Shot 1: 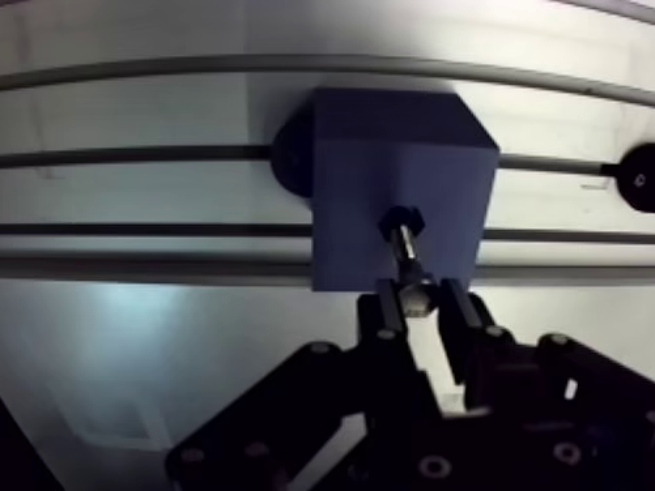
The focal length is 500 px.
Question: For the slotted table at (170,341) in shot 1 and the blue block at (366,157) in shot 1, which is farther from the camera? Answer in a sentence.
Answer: It's the slotted table.

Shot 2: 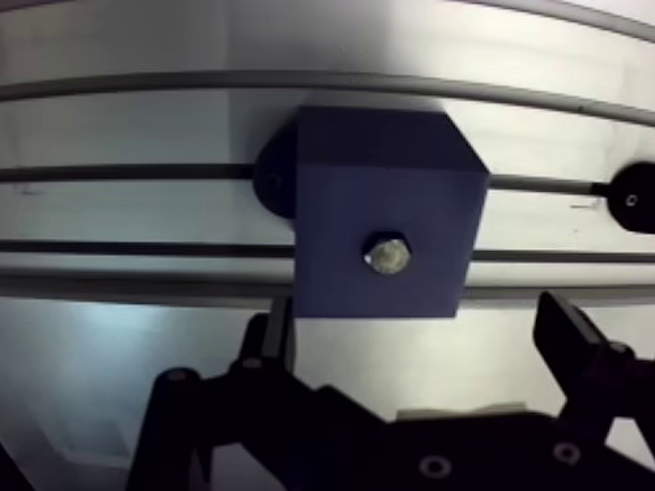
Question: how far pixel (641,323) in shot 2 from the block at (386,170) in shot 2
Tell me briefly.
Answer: Approximately 27.0 cm.

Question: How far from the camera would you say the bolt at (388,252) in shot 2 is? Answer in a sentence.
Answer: It's roughly 19.8 cm from the lens.

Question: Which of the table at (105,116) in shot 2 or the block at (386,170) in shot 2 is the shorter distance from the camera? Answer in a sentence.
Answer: The block is the nearer one.

